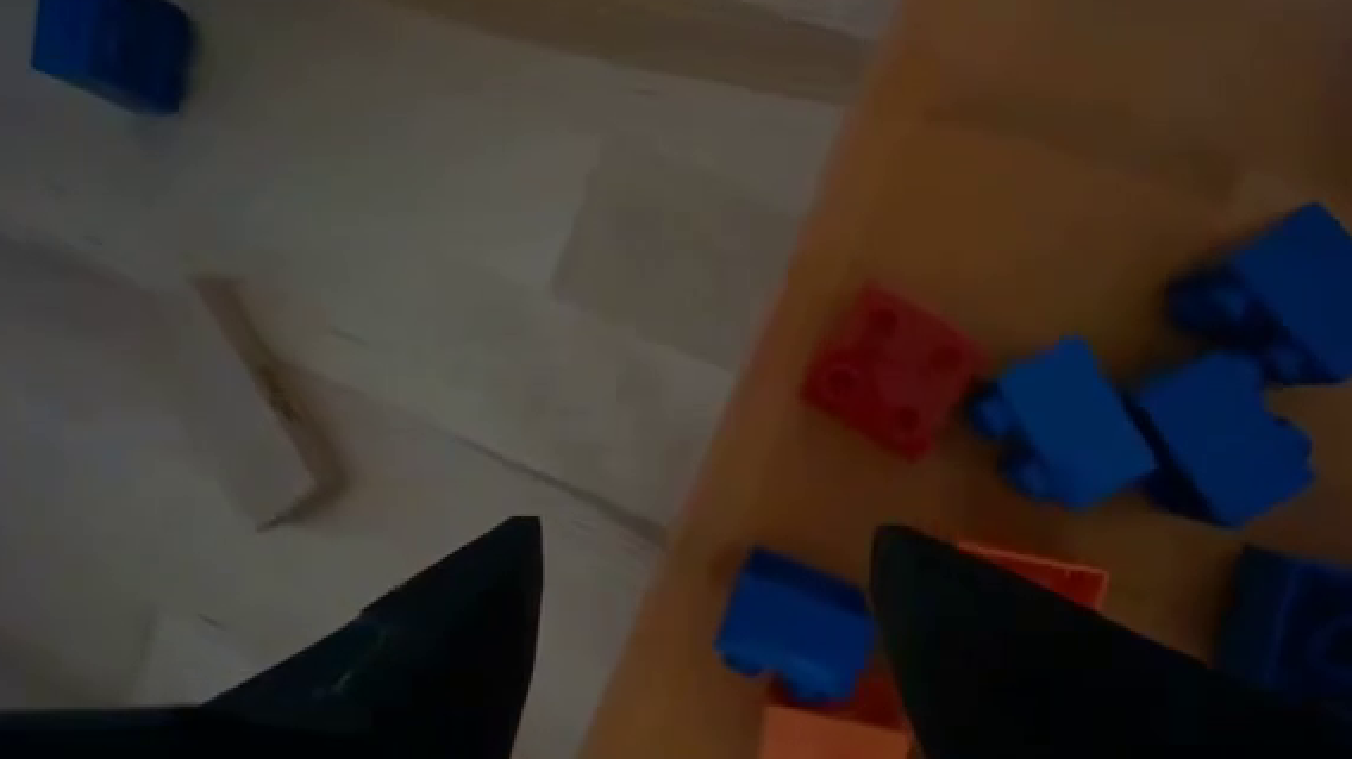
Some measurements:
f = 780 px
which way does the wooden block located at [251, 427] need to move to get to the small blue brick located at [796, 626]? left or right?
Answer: Right.
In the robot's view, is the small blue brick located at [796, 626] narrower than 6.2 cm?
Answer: Yes.
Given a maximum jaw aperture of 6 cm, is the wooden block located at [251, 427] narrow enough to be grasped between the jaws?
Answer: Yes.
